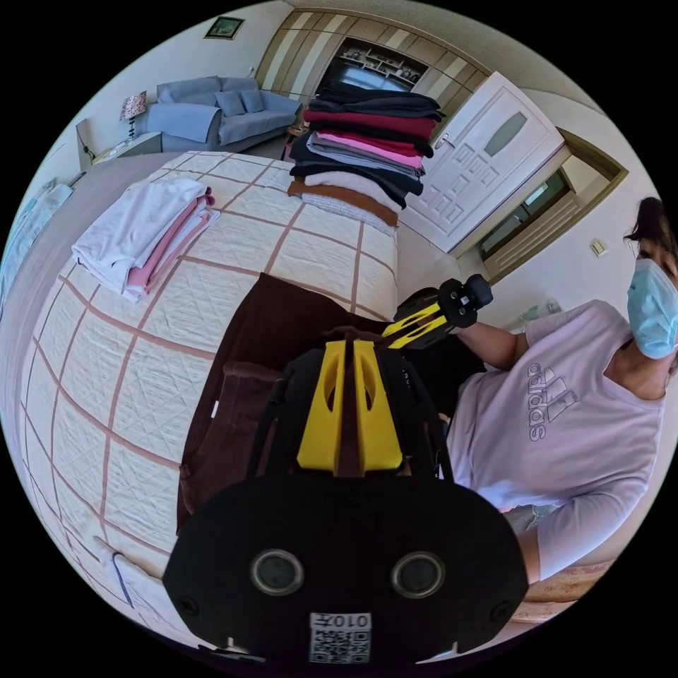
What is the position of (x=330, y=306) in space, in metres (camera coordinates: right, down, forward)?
(-0.028, -0.090, 0.433)

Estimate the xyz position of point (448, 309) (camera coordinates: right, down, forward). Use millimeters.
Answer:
(164, -57, 279)

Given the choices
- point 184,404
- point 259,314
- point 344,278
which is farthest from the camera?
point 344,278

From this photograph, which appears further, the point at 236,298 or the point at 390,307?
the point at 390,307

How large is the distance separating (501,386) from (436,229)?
249.4 centimetres

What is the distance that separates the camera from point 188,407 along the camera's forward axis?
26.6 centimetres

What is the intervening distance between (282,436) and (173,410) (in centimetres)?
32.9

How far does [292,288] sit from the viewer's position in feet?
1.36

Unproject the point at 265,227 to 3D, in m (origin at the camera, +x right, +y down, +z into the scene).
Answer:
(-0.213, -0.326, 0.464)

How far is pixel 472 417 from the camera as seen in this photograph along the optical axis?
464 mm

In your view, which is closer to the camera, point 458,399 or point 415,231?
point 458,399

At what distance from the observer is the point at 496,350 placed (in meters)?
0.43

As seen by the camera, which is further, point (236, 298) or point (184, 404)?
point (236, 298)

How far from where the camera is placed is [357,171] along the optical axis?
1.486ft

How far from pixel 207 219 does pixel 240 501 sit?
0.61m

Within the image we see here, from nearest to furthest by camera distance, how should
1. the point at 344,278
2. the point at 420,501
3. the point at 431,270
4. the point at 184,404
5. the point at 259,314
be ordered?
1. the point at 420,501
2. the point at 184,404
3. the point at 259,314
4. the point at 344,278
5. the point at 431,270

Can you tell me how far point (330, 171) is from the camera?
462 mm

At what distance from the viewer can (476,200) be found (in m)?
1.57

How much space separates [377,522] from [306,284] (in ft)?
1.48

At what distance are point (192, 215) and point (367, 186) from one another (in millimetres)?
502

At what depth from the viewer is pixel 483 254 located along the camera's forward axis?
10.259ft

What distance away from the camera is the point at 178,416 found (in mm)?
253

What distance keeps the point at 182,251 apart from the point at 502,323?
6.017ft
